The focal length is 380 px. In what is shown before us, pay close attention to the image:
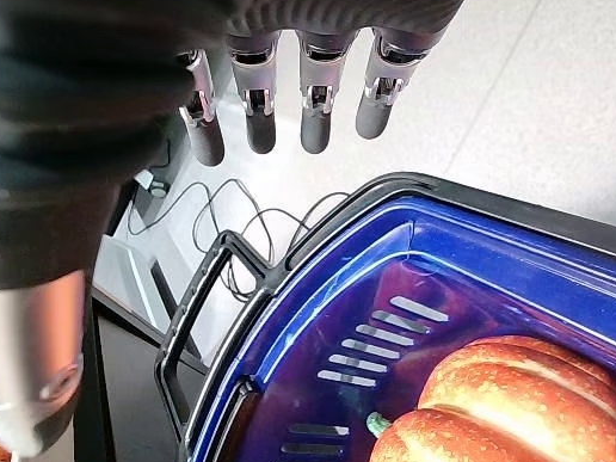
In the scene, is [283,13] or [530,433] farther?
[530,433]

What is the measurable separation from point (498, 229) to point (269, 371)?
152 millimetres

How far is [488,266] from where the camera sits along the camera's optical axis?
0.17 m

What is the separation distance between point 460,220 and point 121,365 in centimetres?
33.2

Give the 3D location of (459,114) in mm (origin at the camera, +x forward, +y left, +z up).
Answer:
(654, -256, 199)

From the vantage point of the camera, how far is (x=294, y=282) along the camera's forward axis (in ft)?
0.72

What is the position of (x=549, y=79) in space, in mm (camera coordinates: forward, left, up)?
(580, -359, 226)

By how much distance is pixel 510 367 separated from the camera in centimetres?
22.1

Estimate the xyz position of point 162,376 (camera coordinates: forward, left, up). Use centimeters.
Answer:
(28.4, 11.3, -11.3)

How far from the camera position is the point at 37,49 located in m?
0.04

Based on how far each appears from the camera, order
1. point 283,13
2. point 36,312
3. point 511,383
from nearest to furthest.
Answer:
point 36,312 < point 283,13 < point 511,383

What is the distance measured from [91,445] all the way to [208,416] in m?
0.10

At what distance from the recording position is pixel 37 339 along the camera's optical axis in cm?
5.4

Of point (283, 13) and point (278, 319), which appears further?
point (278, 319)

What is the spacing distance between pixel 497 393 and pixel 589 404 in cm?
4.6

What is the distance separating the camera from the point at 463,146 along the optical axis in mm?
629

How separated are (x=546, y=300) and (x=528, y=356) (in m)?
0.09

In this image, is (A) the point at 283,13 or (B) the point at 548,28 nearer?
(A) the point at 283,13

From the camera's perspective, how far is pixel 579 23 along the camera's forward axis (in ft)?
1.90

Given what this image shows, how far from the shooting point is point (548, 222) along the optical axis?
0.16 metres

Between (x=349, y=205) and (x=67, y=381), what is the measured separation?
0.542 feet

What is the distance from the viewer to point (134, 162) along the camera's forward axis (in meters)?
0.05

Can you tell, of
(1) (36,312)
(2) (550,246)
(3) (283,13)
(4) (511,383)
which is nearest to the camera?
(1) (36,312)
